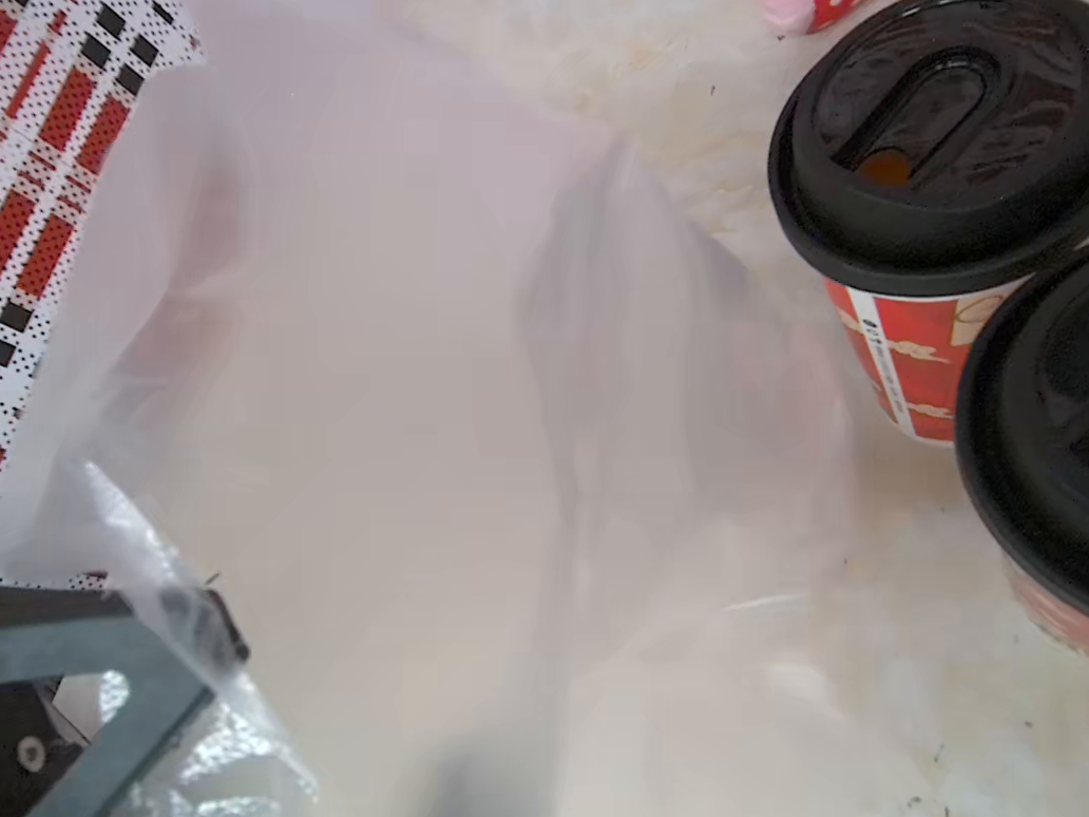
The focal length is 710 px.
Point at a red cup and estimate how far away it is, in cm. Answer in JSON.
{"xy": [960, 134], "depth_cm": 18.3}
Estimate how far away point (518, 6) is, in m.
0.592
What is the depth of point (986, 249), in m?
0.181
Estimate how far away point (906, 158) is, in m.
0.192
